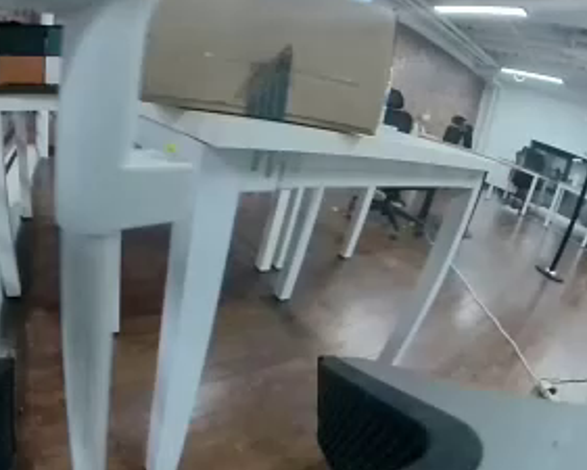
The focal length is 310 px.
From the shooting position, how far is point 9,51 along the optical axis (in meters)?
0.513

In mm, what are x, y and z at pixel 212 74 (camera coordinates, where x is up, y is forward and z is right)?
(141, 251, -62)

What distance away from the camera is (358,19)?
272 mm

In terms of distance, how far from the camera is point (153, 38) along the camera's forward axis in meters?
0.223

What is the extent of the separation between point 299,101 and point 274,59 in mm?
44

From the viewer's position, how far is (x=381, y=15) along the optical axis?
277 millimetres

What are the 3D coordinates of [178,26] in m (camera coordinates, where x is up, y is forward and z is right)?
(0.179, 0.225, -0.084)

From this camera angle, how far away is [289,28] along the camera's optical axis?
0.256 metres

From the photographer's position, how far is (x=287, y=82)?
27.6 centimetres

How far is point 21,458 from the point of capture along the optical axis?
1.432ft

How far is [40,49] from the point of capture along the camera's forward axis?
56.7 centimetres

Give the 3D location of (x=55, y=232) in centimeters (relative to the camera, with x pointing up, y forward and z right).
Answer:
(0.0, 118.5, -109.3)

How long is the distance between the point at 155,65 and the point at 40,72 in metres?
0.708

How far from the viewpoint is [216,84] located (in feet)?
0.840

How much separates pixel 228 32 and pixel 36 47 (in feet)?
2.462
